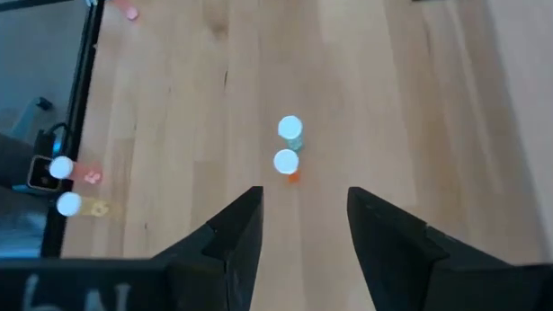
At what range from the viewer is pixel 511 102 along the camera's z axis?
0.351 meters

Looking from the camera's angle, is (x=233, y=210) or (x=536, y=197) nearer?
(x=233, y=210)

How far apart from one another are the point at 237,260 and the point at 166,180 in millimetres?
353

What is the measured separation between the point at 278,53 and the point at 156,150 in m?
0.228

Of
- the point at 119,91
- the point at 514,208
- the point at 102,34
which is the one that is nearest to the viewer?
the point at 514,208

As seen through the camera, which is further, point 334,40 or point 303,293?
point 334,40

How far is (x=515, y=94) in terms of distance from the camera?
35.2 centimetres

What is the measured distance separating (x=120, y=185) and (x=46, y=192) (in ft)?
0.317

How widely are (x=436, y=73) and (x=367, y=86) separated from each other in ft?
0.300

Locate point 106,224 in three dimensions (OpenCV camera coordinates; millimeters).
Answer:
(-233, 94, 392)

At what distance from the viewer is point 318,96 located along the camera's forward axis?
395 mm

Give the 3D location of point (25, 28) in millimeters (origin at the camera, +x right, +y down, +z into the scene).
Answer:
(-1544, -782, 1733)

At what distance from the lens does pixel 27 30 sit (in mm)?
1724

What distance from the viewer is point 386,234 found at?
0.073 metres

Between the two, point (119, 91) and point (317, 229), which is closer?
point (317, 229)

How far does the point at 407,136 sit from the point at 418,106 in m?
0.044

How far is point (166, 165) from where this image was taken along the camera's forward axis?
1.320ft

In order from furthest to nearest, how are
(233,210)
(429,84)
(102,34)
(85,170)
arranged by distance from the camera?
1. (102,34)
2. (85,170)
3. (429,84)
4. (233,210)

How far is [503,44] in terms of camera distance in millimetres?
372

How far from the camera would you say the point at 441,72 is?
1.233 feet

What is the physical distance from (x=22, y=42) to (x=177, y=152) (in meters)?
2.013

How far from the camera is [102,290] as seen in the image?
0.035 meters

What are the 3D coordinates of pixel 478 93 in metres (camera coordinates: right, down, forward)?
(0.257, -0.078, 0.360)
